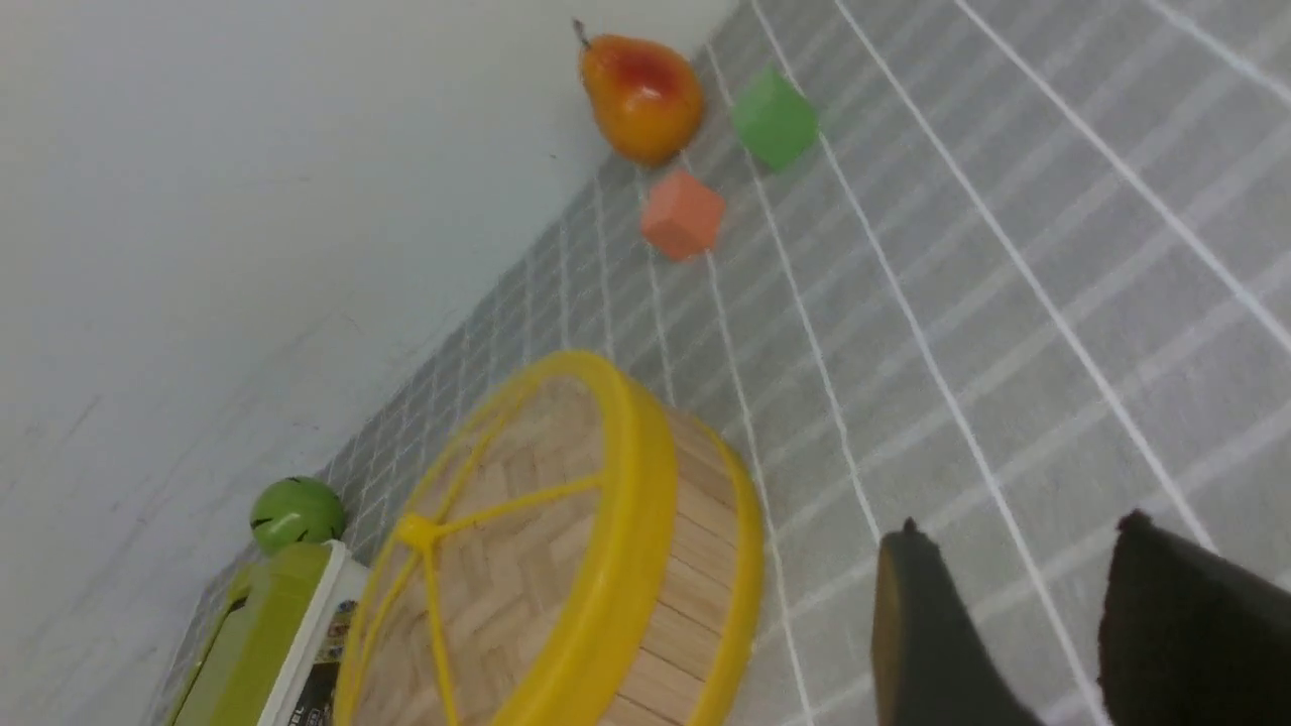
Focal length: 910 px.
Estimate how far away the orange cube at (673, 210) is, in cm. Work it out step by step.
Actual size: about 5.3 cm
Edges: (649, 194), (715, 240)
Apparent size = sqrt((715 - 649)^2 + (240 - 194)^2) = 80 px
Distance from the camera = focal length * actual size / apparent size = 910 * 5.3 / 80 = 60.3 cm
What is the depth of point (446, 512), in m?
0.435
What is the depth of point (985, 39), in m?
0.447
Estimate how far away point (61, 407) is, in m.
0.940
